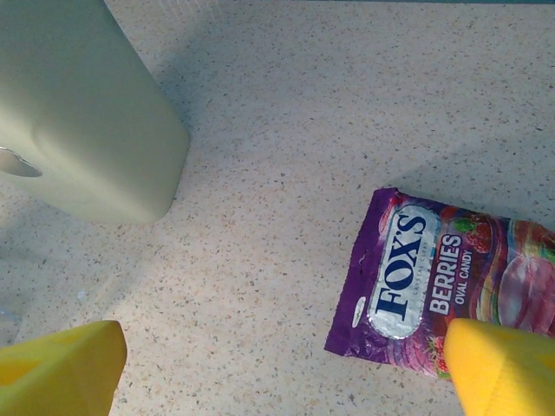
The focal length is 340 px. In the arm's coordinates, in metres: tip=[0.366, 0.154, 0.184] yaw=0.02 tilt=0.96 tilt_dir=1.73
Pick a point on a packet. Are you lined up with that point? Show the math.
Packet: pixel (432, 262)
Going straight down, the gripper lands at: (331, 371)
Gap right in the picture ≈ 0.074 m
Gap up in the picture ≈ 0.063 m
Picture right, in the arm's axes = (cos(yaw), sin(yaw)) = (cos(0.02), sin(0.02)) = (1.000, 0.020)
Picture up, in the arm's axes = (-sin(yaw), cos(yaw)) = (-0.020, 1.000)
Move = gap right · picture right + gap up · picture up = 0.074 · (1.000, 0.020) + 0.063 · (-0.020, 1.000) = (0.073, 0.064) m
New position = tip + move = (0.366, 0.154) + (0.073, 0.064) = (0.439, 0.218) m
Length of the move = √(0.073² + 0.064²) = 0.097 m
Lined up (within 0.02 m)? 0.097 ≥ 0.02, so no
